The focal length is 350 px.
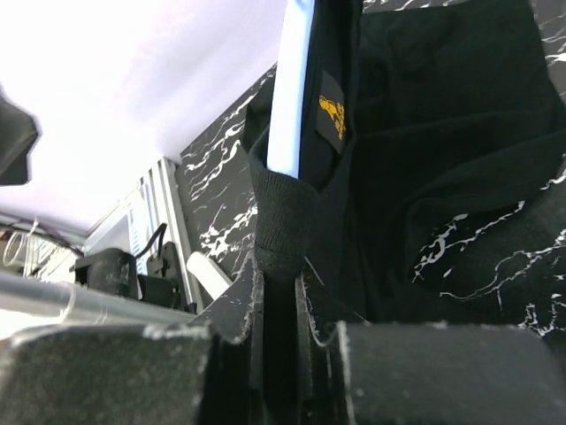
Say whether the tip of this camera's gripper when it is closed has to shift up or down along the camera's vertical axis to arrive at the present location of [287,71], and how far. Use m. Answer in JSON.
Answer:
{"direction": "up", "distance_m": 0.075}

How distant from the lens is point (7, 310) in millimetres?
206

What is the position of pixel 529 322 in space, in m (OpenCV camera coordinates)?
(0.207, 0.091, 0.291)

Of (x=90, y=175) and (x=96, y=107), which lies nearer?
(x=96, y=107)

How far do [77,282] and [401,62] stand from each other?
20.15 inches

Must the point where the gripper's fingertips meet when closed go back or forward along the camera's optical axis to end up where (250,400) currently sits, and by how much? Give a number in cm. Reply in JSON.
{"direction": "back", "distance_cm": 7.6}

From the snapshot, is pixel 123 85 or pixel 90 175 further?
pixel 90 175

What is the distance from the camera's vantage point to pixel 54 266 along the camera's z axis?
835 millimetres

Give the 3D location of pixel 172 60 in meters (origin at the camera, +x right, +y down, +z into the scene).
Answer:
(-0.192, -0.261, 0.576)

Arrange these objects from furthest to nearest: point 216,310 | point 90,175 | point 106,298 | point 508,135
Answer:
1. point 90,175
2. point 508,135
3. point 106,298
4. point 216,310

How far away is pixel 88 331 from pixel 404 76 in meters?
0.471

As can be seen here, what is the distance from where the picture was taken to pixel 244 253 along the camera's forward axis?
1.655ft

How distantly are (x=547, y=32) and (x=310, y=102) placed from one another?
1.171ft

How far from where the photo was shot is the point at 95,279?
44.1 centimetres

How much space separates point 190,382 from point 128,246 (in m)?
0.717

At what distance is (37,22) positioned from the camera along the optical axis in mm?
482

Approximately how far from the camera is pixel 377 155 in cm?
39.8

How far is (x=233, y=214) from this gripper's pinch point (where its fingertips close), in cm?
40.4

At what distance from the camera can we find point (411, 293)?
35.1 cm

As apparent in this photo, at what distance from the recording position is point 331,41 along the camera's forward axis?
7.59 inches

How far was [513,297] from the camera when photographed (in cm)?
30.4

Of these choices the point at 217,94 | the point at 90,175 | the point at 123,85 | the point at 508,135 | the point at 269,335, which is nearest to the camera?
the point at 269,335

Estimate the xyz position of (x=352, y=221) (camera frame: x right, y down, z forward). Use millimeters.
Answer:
(73, 6, 386)

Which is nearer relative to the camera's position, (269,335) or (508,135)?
(269,335)

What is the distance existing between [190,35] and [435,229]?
0.478 m

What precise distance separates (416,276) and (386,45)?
315 millimetres

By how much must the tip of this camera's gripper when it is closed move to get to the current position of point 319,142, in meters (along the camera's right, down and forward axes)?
(0.019, -0.056, 0.026)
